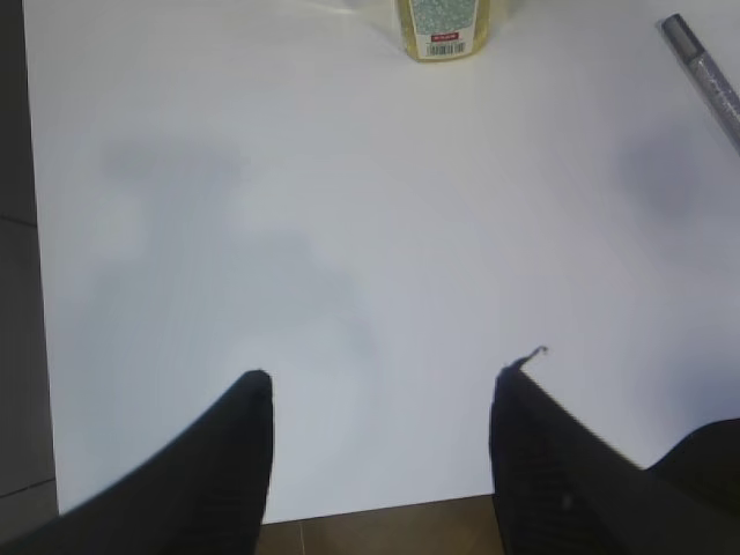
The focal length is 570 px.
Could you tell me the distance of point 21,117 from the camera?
44.8cm

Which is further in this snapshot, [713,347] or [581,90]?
[581,90]

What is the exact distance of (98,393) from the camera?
0.411 m

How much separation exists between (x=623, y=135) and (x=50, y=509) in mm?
473

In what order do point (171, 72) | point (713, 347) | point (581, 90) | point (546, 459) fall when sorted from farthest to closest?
point (171, 72) > point (581, 90) > point (713, 347) > point (546, 459)

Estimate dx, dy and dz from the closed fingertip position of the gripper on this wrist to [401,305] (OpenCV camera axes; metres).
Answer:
(0.019, 0.001, 0.270)

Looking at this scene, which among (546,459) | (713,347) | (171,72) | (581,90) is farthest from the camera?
(171,72)

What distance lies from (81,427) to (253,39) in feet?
1.020

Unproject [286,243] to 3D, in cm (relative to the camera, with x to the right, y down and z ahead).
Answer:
(-6.1, -1.1, 40.8)

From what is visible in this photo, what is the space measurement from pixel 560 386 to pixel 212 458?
0.325m

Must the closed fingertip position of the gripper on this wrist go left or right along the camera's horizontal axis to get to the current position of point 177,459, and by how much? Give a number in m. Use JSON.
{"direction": "left", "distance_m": 0.030}

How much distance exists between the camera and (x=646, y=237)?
376 millimetres

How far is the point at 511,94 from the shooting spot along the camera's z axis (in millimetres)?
401

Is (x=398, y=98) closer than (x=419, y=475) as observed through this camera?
No

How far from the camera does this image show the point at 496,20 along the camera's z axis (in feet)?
1.348

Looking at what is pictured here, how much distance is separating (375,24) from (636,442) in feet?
1.106

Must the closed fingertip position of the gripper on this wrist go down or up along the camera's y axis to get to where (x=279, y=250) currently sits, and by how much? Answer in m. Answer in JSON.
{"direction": "up", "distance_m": 0.038}

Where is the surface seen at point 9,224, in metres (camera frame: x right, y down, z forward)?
(-0.267, -0.025, 0.424)

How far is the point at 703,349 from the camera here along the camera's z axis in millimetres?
361

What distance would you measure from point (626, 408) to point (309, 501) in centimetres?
21.3

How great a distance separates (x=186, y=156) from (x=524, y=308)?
0.882 feet

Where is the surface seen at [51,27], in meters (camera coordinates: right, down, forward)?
(-0.257, -0.187, 0.462)

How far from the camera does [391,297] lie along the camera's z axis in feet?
1.287

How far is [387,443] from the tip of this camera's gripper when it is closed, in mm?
274

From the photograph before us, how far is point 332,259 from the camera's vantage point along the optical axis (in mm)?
402

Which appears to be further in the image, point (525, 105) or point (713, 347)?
point (525, 105)

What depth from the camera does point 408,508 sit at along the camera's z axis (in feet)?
1.245
